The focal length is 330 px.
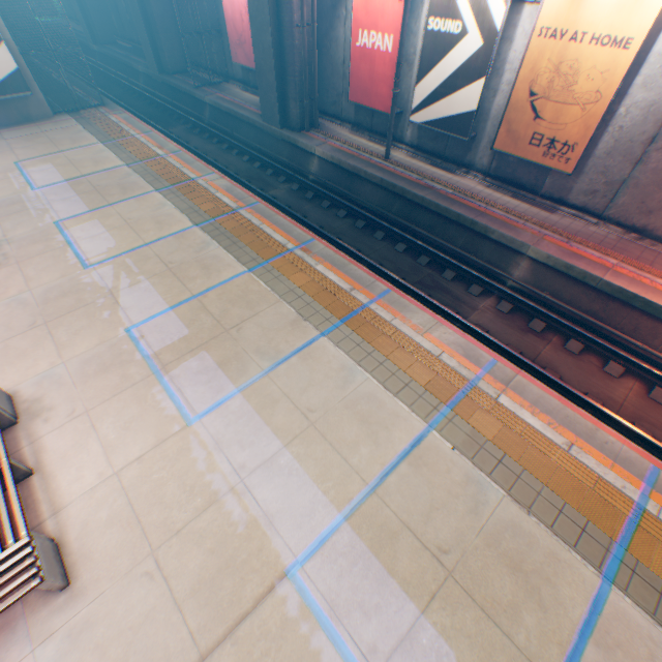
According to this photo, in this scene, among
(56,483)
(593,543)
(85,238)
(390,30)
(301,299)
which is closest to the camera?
(593,543)

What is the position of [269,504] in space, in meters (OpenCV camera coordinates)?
(-0.97, 2.73, 5.21)

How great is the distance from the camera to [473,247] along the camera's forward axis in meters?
11.2

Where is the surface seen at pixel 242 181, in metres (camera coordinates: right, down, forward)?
(-3.86, -6.53, 14.45)

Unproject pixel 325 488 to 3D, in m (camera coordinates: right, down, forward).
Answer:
(-0.09, 2.56, 5.36)

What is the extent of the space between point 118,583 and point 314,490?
2914 millimetres

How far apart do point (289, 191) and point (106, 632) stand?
1441 cm

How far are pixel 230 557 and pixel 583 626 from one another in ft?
15.7

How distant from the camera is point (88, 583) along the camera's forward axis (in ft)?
14.9

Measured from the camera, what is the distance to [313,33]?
44.1 ft

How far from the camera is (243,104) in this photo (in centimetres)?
1867

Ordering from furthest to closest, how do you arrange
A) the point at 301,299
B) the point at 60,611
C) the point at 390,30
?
the point at 390,30, the point at 301,299, the point at 60,611

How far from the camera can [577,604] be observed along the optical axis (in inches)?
175

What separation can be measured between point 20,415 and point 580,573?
9596 millimetres

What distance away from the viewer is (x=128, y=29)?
2880 cm

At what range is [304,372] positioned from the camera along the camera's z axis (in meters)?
6.83

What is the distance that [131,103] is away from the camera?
22562mm

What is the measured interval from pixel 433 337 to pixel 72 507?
23.9 ft

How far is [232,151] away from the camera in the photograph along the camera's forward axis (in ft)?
57.2

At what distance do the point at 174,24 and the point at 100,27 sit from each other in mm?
13796

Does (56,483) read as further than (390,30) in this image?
No

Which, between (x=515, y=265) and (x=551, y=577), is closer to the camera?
(x=551, y=577)
